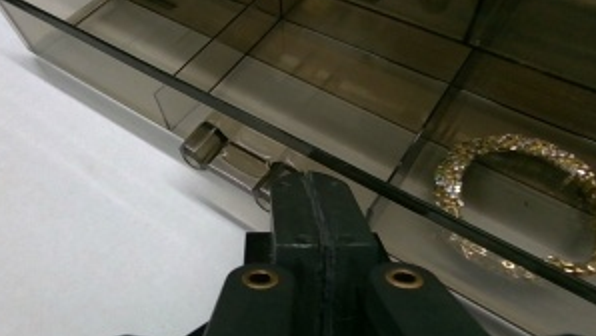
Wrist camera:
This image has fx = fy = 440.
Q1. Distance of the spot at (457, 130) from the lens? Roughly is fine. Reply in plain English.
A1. The depth of the spot at (457, 130) is 14 centimetres.

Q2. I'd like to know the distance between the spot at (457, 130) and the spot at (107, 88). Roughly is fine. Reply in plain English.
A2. Between the spot at (457, 130) and the spot at (107, 88), the distance is 12 centimetres.

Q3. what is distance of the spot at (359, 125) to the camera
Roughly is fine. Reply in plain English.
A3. The camera is separated from the spot at (359, 125) by 14 centimetres.

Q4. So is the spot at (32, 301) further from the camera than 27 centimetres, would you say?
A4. No

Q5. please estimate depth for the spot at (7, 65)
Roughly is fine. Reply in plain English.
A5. The spot at (7, 65) is at a depth of 17 centimetres.

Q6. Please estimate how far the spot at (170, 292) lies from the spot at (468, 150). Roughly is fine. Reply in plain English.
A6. From the spot at (170, 292) to the spot at (468, 150) it is 10 centimetres.

